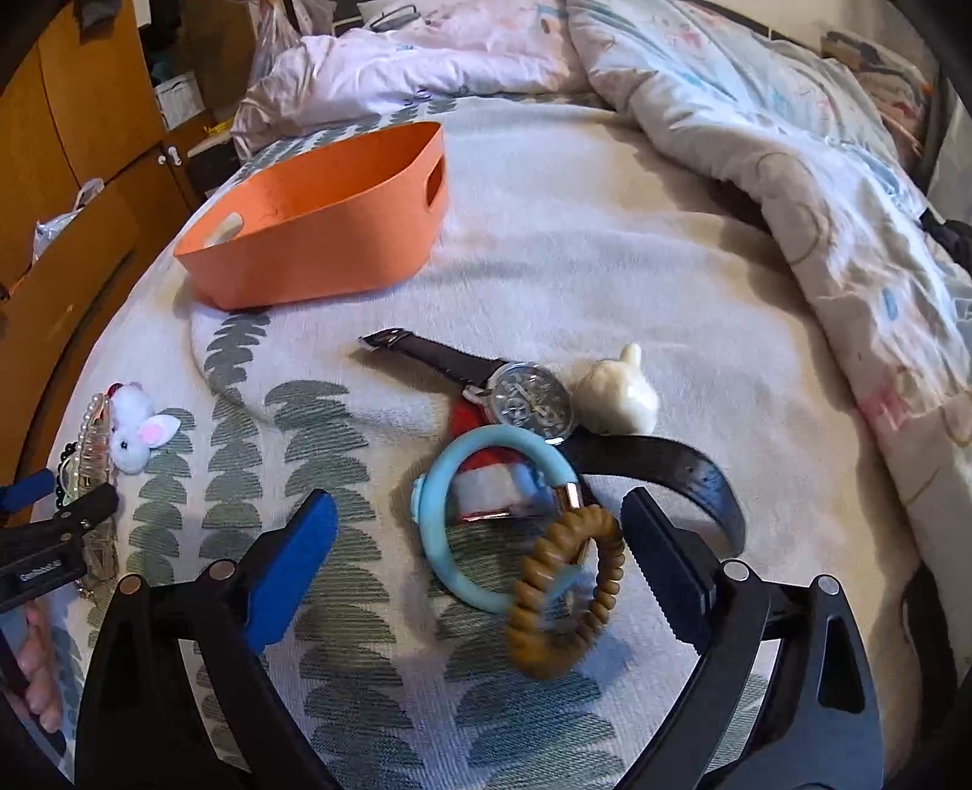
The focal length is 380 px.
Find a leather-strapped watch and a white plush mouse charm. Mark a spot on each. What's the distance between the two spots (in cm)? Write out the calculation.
Leather-strapped watch: pixel (511, 391), depth ~ 14.3 cm
White plush mouse charm: pixel (615, 398), depth ~ 12.8 cm
Offset in the image plane ~ 3.6 cm
Depth offset = 14.3 - 12.8 = 1.5 cm
Straight-line distance = sqrt(offset in the image plane**2 + depth offset**2) = sqrt(3.6**2 + 1.5**2) = 3.9 cm
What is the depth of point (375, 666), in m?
0.10
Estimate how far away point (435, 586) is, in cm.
11.9
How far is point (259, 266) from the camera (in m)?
0.19
